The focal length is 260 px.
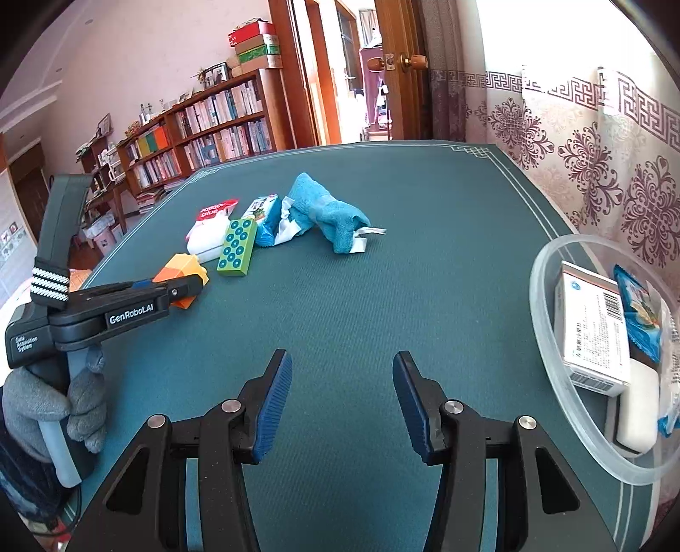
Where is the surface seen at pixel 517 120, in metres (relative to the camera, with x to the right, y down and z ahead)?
(0.465, -0.442, 0.465)

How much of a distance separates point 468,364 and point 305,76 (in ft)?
5.430

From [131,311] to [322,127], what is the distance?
1741 mm

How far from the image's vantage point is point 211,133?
133.0 centimetres

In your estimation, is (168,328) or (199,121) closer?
(168,328)

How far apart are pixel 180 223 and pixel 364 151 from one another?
367mm

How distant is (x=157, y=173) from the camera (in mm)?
1613

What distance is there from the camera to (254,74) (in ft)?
3.243

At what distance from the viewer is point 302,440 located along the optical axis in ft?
0.435

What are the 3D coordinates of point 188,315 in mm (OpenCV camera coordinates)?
(-147, 27, 220)

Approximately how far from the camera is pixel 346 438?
13.1 cm

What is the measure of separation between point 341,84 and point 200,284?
9.688 feet

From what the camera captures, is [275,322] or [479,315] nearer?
[479,315]

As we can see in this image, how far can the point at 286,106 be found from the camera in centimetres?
127.0

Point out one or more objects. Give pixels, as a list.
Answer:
- clear plastic tub [553, 365]
- white block [638, 408]
- blue snack packet [640, 314]
- white medicine box [593, 327]
- patterned curtain [595, 140]

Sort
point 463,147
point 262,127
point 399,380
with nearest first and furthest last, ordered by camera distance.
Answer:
point 399,380 < point 463,147 < point 262,127

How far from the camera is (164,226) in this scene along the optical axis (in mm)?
389

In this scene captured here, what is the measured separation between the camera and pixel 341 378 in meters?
0.159
